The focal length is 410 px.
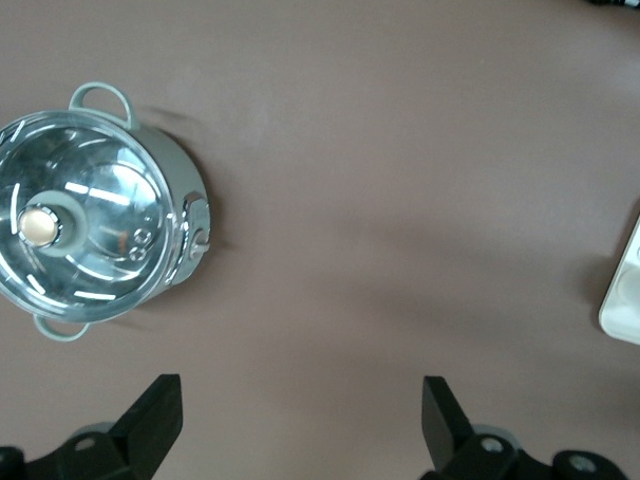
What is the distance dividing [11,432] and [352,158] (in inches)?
27.33

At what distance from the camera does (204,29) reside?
560 mm

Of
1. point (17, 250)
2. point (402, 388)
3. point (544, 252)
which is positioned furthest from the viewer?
point (402, 388)

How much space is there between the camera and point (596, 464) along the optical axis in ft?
0.305

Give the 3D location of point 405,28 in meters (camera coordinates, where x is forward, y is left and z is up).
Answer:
(0.551, -0.115, 0.287)

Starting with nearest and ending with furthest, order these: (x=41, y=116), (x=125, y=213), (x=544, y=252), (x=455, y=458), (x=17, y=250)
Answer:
(x=455, y=458), (x=41, y=116), (x=17, y=250), (x=125, y=213), (x=544, y=252)

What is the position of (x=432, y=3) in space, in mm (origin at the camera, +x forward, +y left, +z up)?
(546, -151, 317)

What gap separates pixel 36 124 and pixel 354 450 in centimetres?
62.3

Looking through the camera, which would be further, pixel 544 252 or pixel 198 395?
pixel 198 395

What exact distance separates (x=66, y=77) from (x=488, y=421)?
0.806m

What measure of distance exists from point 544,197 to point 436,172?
16.0 cm

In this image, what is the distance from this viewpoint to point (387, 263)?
60.0 cm

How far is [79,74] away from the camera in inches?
22.60

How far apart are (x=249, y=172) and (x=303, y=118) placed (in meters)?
0.107

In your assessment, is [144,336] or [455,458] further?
[144,336]

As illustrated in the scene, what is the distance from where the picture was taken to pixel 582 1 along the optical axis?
539mm

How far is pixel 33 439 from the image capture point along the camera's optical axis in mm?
661

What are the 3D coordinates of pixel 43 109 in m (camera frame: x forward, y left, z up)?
(0.583, 0.391, 0.185)

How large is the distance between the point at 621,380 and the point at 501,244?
29.1 cm

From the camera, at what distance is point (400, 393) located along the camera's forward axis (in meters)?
0.630

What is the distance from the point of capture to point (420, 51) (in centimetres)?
55.5

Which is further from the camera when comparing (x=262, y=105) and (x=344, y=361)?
(x=344, y=361)

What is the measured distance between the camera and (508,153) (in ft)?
1.873
